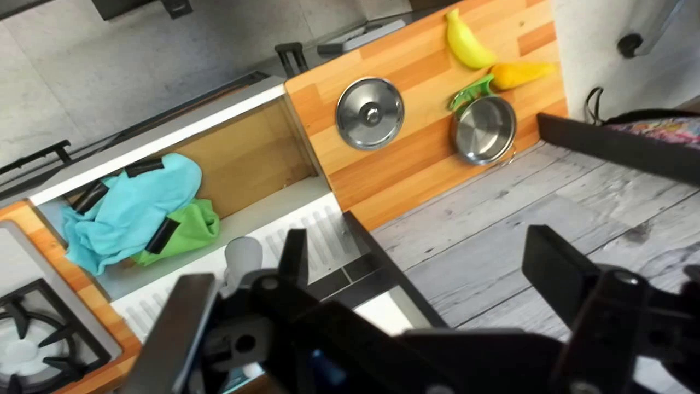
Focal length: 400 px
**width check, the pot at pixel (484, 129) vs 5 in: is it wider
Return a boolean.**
False

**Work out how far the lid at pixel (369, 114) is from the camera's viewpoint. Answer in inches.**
20.7

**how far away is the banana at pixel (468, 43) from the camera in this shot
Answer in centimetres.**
52.1

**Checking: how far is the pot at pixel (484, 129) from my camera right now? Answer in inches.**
22.9

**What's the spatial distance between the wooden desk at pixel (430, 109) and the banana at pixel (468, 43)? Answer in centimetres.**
9.5

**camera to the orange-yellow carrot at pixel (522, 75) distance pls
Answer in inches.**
21.4

